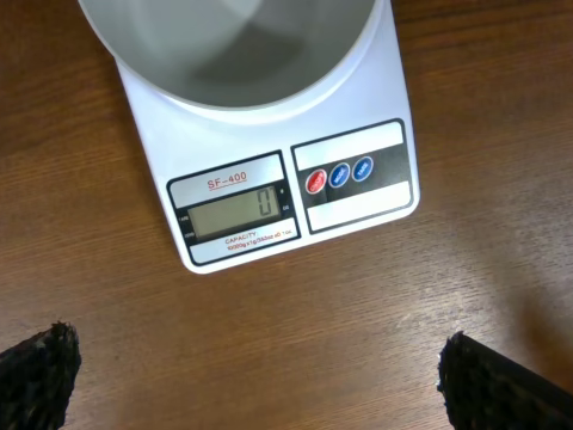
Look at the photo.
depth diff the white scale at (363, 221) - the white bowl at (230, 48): 2 inches
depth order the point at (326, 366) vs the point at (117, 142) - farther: the point at (326, 366)
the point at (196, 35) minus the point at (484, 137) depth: -3 inches
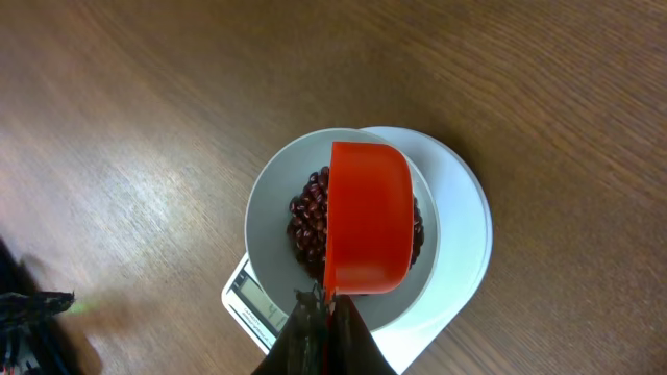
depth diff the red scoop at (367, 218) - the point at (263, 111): -8 inches
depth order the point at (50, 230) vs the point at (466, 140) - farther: the point at (50, 230)
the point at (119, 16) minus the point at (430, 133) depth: 6 inches
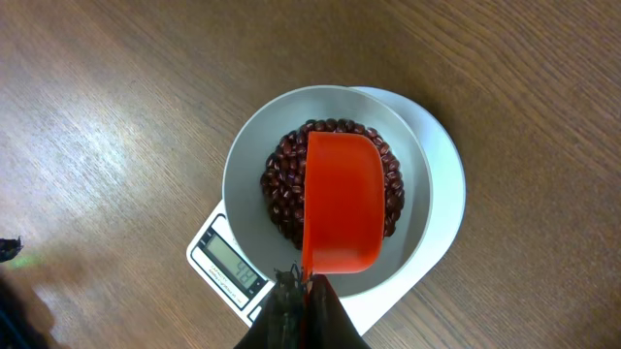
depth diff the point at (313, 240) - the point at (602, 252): -4 inches
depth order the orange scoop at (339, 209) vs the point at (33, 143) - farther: the point at (33, 143)
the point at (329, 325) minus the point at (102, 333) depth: -10 inches
